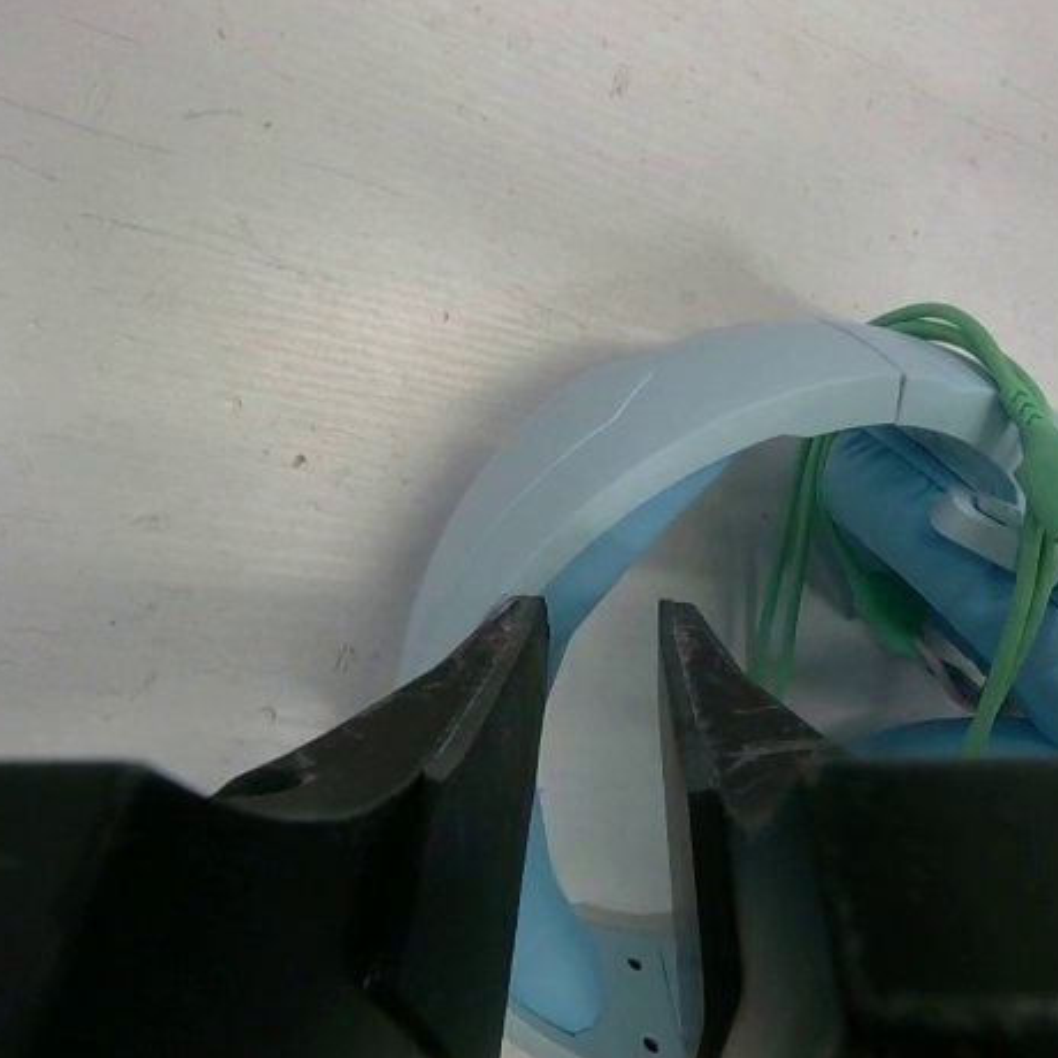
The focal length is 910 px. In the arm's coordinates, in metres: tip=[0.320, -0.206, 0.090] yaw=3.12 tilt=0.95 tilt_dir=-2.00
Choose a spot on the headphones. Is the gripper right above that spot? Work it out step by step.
Headphones: at (635, 440)
Where the gripper would land: (577, 614)
Offset right in the image ≈ 0.008 m
Offset up in the image ≈ 0.029 m
Image right, in the arm's axes = (cos(yaw), sin(yaw)) = (cos(3.12), sin(3.12)) = (-1.000, 0.022)
Image up, in the arm's axes = (-sin(yaw), cos(yaw)) = (-0.022, -1.000)
Move = offset right × image right + offset up × image up = 0.008 × (-1.000, 0.022) + 0.029 × (-0.022, -1.000) = (-0.009, -0.029) m
Target = tip + move = (0.320, -0.206) + (-0.009, -0.029) = (0.311, -0.235) m
Distance to move = √((-0.009)² + (-0.029)²) = 0.030 m
Lined up (within 0.02 m)? 0.030 ≥ 0.02, so no
